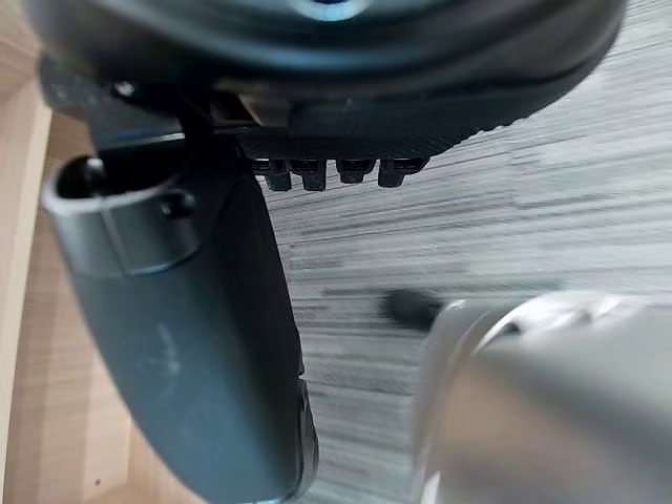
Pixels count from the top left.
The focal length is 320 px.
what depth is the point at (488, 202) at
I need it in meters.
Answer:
The depth is 0.574 m.
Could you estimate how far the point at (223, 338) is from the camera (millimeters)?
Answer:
It's about 57 mm away.
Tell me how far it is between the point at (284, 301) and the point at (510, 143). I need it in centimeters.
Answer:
Approximately 62.1 cm.
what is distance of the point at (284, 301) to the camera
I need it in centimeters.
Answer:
It's roughly 7.8 cm from the lens.
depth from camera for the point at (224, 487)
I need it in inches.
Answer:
2.9 in.
